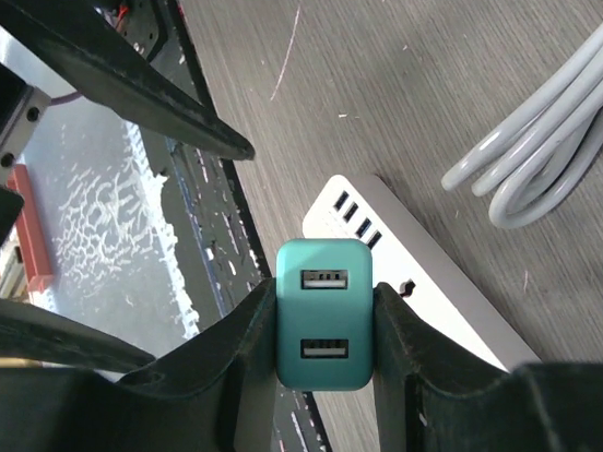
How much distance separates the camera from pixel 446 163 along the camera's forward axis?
250mm

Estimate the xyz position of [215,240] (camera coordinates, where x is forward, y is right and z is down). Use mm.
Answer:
(410, -72, 13)

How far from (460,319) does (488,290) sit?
1.22 inches

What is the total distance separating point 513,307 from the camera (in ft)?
0.742

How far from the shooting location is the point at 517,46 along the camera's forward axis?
220 millimetres

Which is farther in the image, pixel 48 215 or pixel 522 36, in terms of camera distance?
pixel 48 215

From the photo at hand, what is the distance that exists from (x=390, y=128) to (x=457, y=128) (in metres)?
0.043

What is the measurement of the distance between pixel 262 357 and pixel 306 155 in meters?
0.231

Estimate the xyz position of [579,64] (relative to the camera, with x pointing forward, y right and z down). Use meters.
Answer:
(0.161, 0.099, -0.057)

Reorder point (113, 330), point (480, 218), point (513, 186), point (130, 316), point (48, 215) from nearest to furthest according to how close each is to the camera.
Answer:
point (513, 186)
point (480, 218)
point (130, 316)
point (113, 330)
point (48, 215)

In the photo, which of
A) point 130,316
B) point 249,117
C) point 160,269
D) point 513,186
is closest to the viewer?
point 513,186

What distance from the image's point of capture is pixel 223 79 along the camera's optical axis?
394mm

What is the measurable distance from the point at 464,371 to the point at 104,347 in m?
0.116

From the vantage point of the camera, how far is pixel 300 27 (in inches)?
12.84

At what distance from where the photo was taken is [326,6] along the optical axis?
30.8 centimetres

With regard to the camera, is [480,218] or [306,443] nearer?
[480,218]

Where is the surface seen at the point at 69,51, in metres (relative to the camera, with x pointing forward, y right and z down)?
(0.141, -0.067, -0.050)

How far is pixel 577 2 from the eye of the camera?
200mm

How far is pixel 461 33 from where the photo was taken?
0.790 feet

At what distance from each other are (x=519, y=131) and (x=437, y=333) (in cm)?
11.0

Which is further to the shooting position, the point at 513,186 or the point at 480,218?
the point at 480,218

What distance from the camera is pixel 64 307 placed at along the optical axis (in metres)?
0.692

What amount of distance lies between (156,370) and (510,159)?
152 mm
